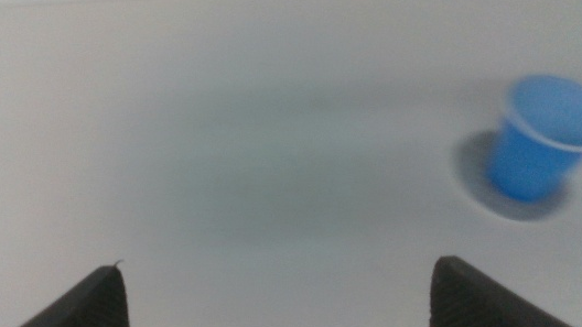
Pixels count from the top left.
Along the approach vector, what's the offset from the TCP to the cup at x=557, y=121? Use cm. Format: JSON Answer: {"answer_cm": 24.7}
Is the cup at x=557, y=121 rightward of where the gripper currently is? Format: JSON Answer: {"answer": true}
